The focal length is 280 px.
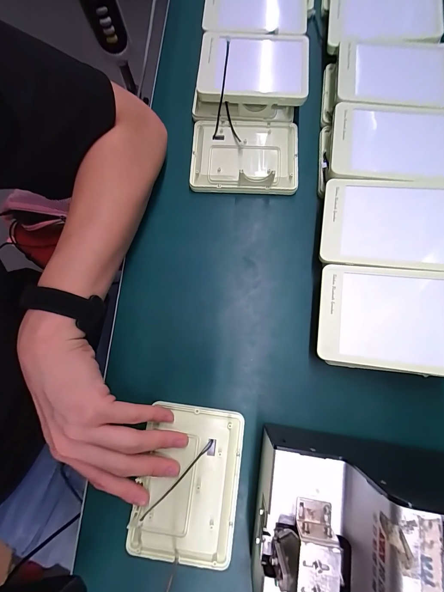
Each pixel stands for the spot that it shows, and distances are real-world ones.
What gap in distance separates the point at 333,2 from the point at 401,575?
59.5 cm

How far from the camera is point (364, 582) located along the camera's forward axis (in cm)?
18.9

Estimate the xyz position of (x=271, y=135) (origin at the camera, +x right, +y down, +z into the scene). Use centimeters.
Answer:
(6.3, -20.4, 35.1)

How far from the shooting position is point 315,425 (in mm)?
287

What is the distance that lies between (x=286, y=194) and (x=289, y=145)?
6.4cm

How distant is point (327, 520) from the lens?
199mm

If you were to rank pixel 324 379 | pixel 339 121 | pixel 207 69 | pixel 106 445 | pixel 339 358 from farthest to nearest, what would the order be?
1. pixel 207 69
2. pixel 339 121
3. pixel 324 379
4. pixel 339 358
5. pixel 106 445

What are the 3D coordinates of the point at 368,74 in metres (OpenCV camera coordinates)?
(0.186, -0.282, 0.350)

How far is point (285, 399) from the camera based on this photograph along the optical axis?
294mm

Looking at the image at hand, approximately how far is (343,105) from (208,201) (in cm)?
18.8

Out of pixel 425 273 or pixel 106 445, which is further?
pixel 425 273

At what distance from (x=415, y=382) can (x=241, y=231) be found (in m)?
0.251

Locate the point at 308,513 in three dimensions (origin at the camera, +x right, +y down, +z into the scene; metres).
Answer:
(0.063, 0.159, 0.201)

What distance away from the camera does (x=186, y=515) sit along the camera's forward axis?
10.25 inches

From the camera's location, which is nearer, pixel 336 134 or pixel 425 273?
pixel 425 273

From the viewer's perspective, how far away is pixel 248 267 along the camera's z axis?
0.327 meters

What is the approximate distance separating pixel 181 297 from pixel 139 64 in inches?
30.80

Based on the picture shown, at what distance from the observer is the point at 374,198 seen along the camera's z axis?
1.020ft

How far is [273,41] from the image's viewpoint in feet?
1.144

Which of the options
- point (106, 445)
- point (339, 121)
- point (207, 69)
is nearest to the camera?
point (106, 445)

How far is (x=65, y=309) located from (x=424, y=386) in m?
0.363

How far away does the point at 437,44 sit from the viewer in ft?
1.116

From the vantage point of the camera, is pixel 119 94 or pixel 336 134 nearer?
pixel 119 94
